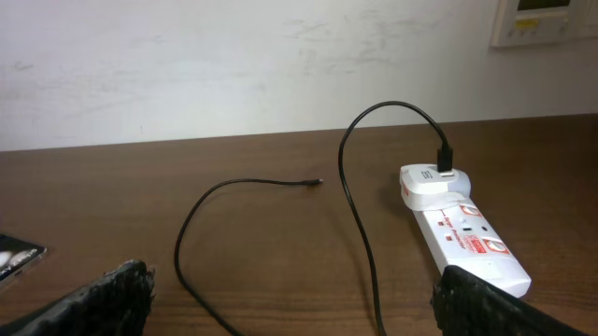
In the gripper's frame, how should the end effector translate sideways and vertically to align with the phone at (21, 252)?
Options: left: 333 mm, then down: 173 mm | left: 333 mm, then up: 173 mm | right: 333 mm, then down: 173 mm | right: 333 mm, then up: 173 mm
left: 333 mm, then down: 173 mm
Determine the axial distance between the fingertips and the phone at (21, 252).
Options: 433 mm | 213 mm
213 mm
